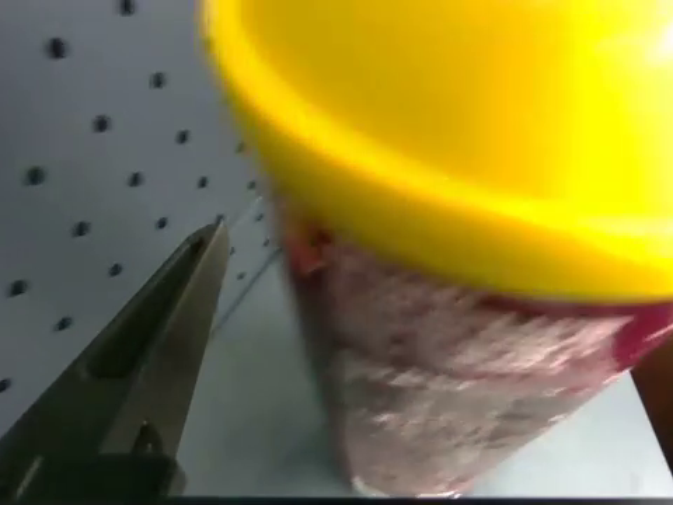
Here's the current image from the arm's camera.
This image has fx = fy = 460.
What is the distance between the camera and the surface at (x=62, y=453)? Round it.
0.07 m
Assess if the surface at (x=564, y=470) is at a larger distance from the camera than the surface at (x=46, y=178). Answer yes or no.
yes
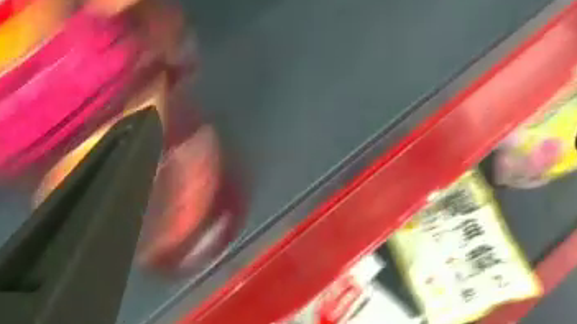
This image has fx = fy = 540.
What is the distance between the camera and the surface at (x=567, y=145)? Round it.
0.61 m
Assess if the surface at (x=563, y=171) is at a larger distance from the camera than the surface at (x=84, y=73). Answer yes or no.
yes
